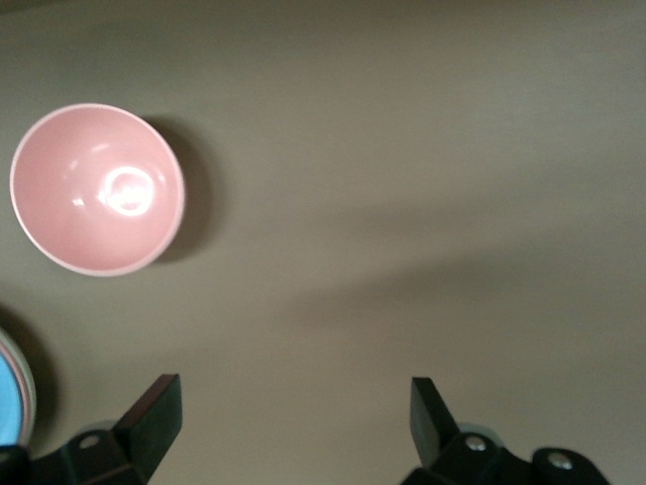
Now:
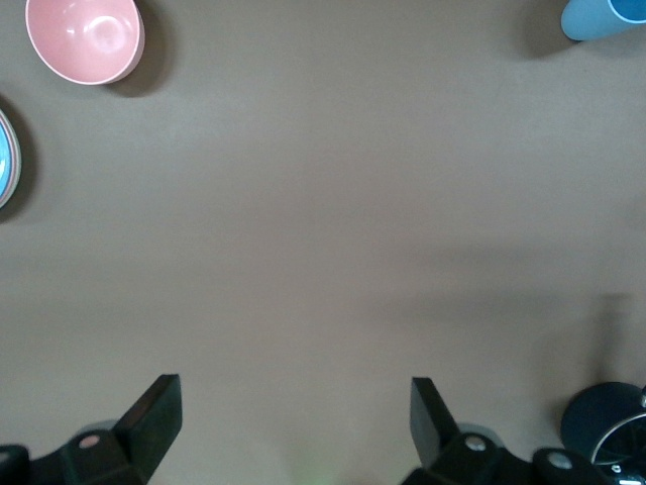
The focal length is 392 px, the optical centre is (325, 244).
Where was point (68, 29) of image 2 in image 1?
[74, 200]
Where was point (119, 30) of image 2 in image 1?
[147, 182]
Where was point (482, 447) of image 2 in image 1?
on the gripper
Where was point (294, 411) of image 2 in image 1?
out of view
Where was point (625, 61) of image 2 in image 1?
out of view
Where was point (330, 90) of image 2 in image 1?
[456, 190]
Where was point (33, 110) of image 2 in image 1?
[46, 315]
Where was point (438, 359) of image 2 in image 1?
out of view
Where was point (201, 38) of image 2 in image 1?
[261, 164]
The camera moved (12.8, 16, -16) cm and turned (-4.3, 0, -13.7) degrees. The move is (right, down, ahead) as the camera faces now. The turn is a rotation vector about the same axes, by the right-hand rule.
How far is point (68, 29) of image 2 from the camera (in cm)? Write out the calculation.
Match in image 1: (74, 200)
Lens distortion: small
Corrected for the turn = (74, 200) rotated by (4.3, 0, 13.7) degrees = (91, 111)
Disparity in y = 111 − 29 = 82 px
Pixels from centre = 111 − 244 = -133 px
Depth = (focal length × move down − pixels from centre × move ahead) / disparity = (392 × 16 − (-133) × (-16)) / 82 = (6272 − 2128) / 82 = 4144 / 82 = 50.5 cm
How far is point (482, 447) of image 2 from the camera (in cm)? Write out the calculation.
Match in image 1: it moves with the camera, so can't triangulate
Depth by eye ≈ 10.2 cm
